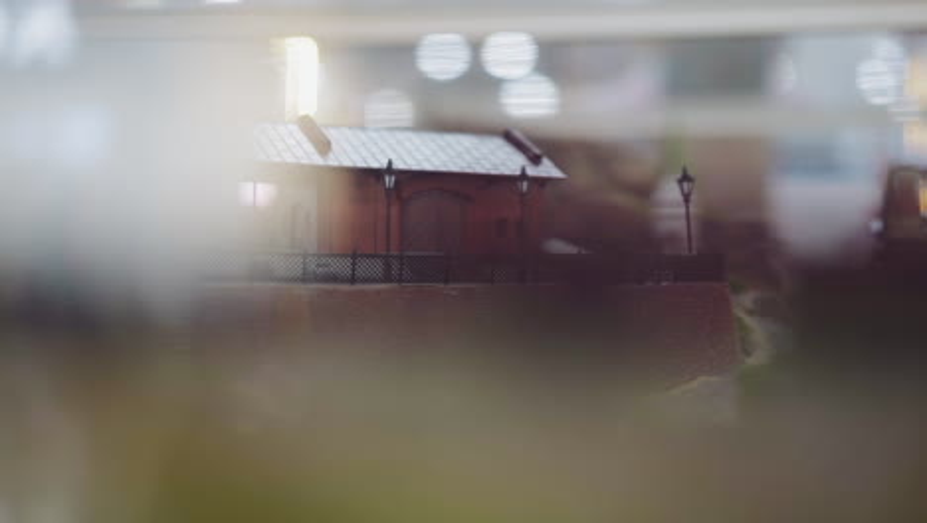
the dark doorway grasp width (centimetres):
2.9
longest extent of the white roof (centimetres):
12.7
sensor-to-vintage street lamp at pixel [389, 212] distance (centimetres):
40.1
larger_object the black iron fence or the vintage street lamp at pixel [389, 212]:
black iron fence
